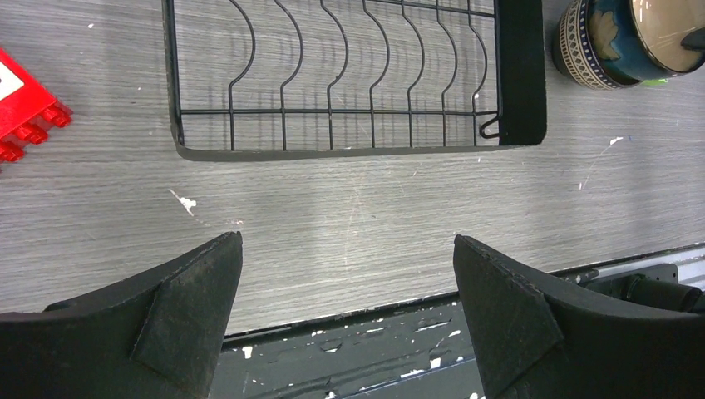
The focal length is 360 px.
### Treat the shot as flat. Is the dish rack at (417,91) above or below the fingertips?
Above.

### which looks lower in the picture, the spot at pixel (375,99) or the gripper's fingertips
The gripper's fingertips.

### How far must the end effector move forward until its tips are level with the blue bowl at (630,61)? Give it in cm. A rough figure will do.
Approximately 22 cm.

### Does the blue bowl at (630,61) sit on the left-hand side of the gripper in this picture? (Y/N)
N.

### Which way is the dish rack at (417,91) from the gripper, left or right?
Right.

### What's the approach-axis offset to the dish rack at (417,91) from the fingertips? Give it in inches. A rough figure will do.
Approximately 8 in.

